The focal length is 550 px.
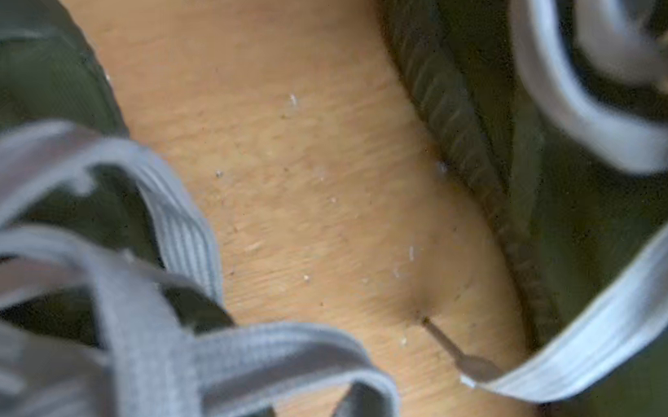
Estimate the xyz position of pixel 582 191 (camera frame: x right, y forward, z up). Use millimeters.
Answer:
(50, 136, 2)

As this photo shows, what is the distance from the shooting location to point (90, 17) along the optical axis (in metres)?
0.148

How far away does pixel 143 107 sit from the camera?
14.8 cm

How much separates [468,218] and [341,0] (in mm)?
70

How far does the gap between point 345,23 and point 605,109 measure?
76mm

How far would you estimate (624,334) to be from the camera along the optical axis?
0.117m

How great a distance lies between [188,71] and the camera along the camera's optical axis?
0.155 metres

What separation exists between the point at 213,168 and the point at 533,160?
0.077 meters

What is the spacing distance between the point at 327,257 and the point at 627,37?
7.6 centimetres

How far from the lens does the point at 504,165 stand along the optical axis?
152mm

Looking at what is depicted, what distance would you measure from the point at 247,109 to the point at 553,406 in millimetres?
112

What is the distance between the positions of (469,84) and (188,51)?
0.074 metres

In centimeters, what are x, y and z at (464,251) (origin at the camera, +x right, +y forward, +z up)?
(3.5, 17.2, -1.3)

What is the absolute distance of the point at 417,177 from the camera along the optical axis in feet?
0.562

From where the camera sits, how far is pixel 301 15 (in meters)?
0.169

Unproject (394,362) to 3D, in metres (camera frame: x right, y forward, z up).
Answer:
(0.016, 0.159, -0.041)

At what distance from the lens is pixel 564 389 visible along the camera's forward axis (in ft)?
0.407

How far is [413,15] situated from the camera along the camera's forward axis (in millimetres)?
165
